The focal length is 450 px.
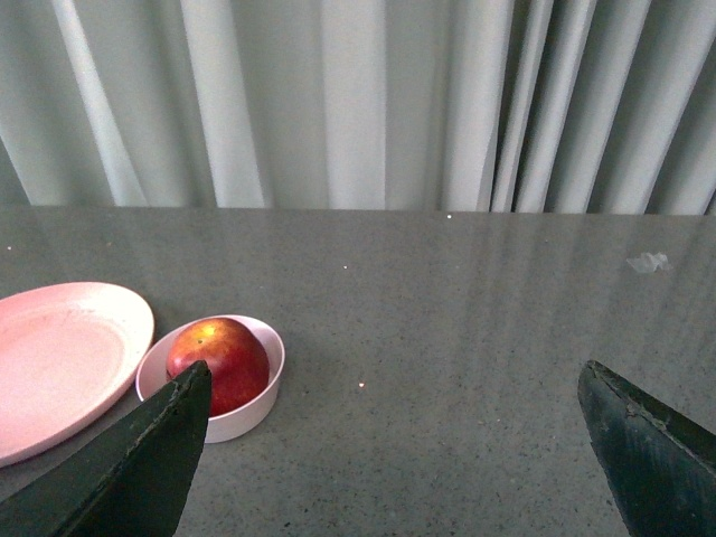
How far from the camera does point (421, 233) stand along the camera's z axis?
2.126 feet

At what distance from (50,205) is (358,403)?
0.65 metres

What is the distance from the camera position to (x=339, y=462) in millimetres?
343

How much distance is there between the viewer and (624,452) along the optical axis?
8.5 centimetres

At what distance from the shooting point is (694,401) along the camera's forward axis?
1.287 feet

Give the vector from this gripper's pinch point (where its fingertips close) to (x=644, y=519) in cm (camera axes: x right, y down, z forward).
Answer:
(4.5, 2.2, -2.0)

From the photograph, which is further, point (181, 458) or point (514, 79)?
point (514, 79)

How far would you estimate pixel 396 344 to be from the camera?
452 millimetres

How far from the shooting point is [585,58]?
579mm

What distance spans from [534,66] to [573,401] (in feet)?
1.38

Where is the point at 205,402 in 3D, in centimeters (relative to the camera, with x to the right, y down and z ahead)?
(-3.3, 2.8, 9.7)

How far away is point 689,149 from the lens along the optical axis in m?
0.64

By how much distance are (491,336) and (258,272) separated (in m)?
0.29

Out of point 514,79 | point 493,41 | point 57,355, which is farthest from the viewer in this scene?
point 514,79

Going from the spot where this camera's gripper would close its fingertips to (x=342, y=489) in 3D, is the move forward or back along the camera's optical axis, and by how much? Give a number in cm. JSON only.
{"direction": "forward", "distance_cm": 22.5}

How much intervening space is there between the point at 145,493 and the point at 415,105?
63.4 centimetres

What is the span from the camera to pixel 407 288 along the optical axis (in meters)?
0.53

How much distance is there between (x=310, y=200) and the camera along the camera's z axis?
2.422 ft

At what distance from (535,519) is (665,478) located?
277 mm

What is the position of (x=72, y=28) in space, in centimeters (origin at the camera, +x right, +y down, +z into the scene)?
(-37.4, -32.0, 57.6)

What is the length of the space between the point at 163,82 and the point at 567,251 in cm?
62.1

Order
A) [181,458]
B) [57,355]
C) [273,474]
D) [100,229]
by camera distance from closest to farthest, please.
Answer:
[181,458]
[273,474]
[57,355]
[100,229]

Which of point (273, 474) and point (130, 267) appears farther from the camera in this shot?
point (130, 267)

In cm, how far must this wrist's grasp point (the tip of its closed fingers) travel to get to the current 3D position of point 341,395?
30.9

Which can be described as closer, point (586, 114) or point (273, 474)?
point (273, 474)

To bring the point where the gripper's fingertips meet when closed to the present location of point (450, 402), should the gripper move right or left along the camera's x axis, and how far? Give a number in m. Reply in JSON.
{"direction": "right", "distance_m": 0.073}

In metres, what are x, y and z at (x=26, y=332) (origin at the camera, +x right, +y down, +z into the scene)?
(-0.347, 0.062, 0.460)
